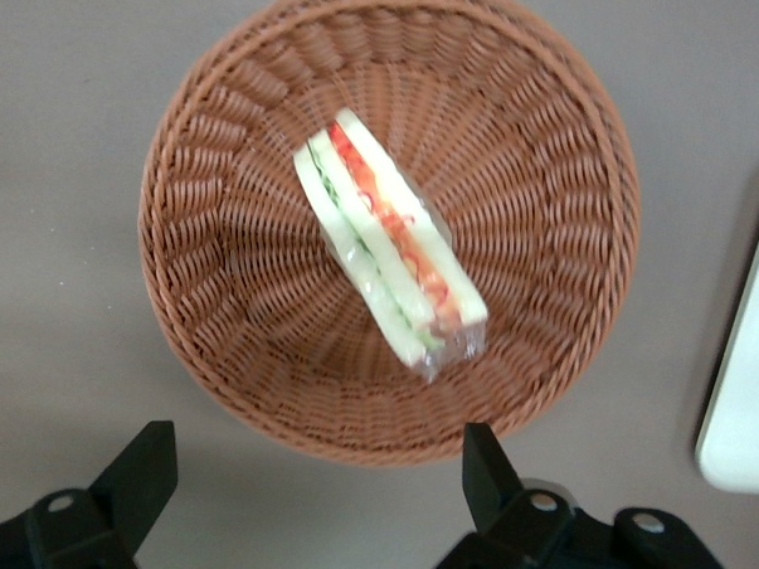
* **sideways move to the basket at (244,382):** 6.2 cm left
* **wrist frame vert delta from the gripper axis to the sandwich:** 4.6 cm up
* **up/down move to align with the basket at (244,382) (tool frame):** 4.4 cm down
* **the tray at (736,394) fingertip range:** 36.5 cm
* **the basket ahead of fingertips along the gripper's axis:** 15.1 cm
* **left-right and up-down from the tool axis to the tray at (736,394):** 30.0 cm right and 7.3 cm down
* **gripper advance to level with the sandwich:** 7.9 cm
